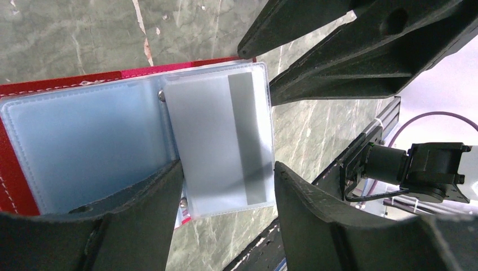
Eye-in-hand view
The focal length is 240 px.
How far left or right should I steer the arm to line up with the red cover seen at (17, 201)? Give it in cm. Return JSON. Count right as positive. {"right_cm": -8.3}
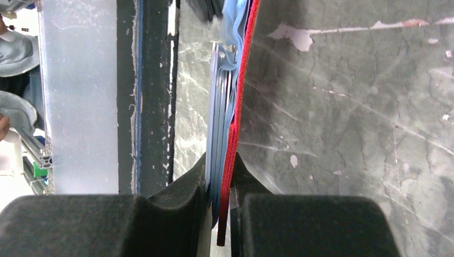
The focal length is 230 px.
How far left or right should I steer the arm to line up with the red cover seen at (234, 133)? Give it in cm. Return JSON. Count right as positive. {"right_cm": 0.7}
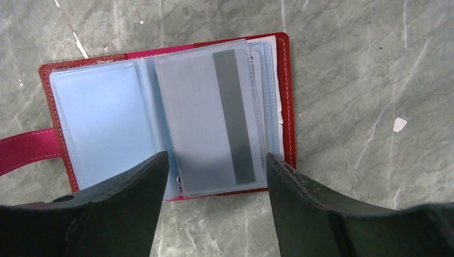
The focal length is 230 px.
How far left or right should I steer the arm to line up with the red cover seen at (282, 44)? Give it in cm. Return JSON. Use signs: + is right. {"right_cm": 4.0}
